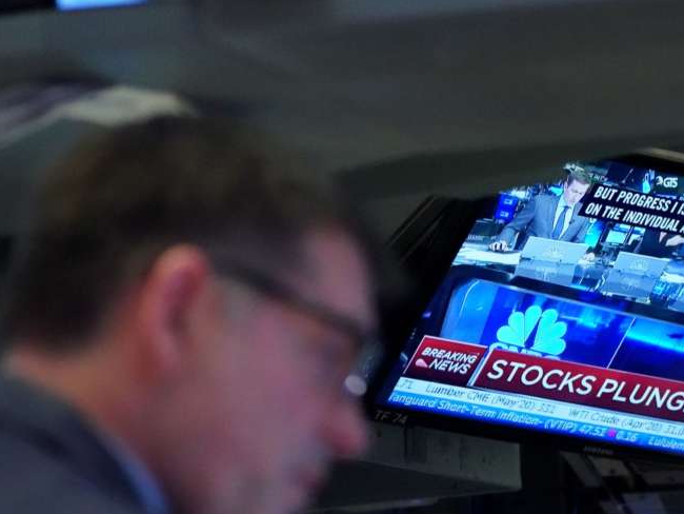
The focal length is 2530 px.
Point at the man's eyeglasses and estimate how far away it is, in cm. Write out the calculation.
Pixel: (316, 314)
Edge pixels: (213, 258), (375, 367)
Apparent size = √((375 − 213)² + (367 − 258)²) = 195 px
Physical size ≈ 13.0 cm
Distance from the camera = focal length × physical size ÷ apparent size = 2530 × 13.0 ÷ 195 = 168.7 cm
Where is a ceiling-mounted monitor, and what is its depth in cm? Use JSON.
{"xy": [672, 314], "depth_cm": 290.4}
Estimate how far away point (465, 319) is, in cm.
287.1
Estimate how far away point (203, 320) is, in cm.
165.2
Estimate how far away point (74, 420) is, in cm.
163.3
